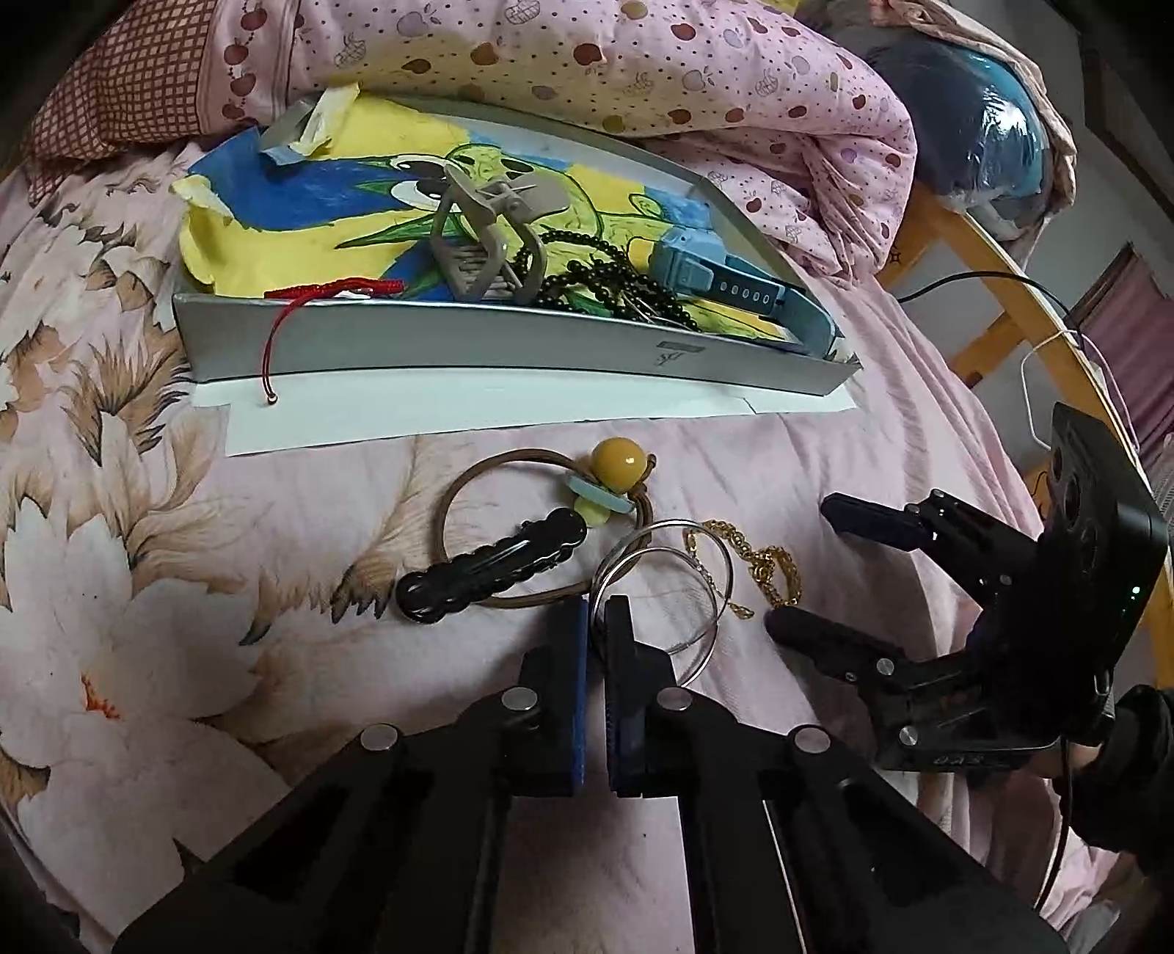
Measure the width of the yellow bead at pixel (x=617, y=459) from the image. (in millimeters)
16
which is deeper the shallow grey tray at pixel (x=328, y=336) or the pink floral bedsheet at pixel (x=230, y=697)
shallow grey tray
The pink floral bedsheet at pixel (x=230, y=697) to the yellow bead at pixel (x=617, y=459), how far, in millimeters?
127
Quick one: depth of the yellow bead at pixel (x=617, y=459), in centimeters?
13.7
